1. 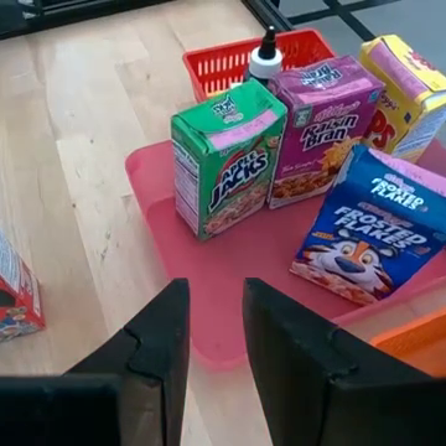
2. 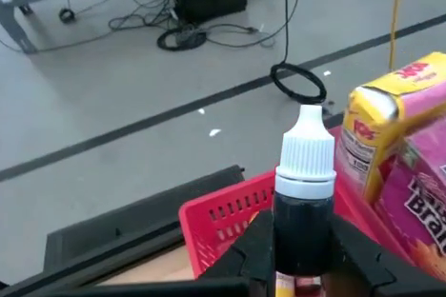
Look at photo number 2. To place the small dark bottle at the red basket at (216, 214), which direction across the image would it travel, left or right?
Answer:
left
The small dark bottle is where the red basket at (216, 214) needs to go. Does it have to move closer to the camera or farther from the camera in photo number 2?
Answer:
closer
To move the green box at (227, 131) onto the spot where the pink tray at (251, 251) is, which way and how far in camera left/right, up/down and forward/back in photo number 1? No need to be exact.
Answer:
right 3 cm, down 9 cm, forward 8 cm
